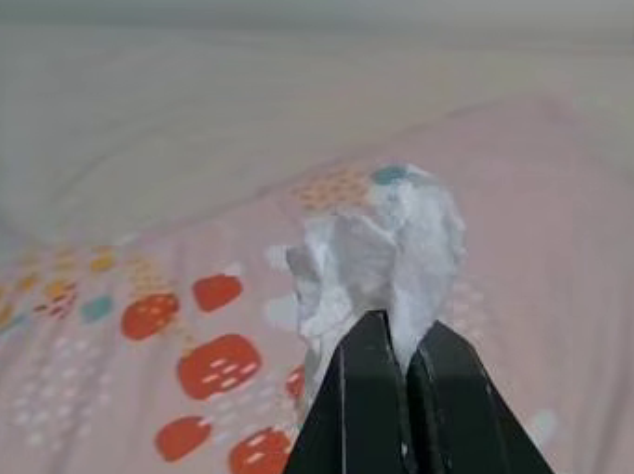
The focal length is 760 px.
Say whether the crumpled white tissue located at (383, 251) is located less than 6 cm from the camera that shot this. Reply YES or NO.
NO
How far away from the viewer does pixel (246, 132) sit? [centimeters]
around 80.6 cm
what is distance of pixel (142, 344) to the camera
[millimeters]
around 427 mm
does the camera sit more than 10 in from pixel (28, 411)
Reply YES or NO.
YES
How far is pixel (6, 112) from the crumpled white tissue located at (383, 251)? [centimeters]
around 80.6 cm
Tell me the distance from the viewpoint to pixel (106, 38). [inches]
around 35.7 in
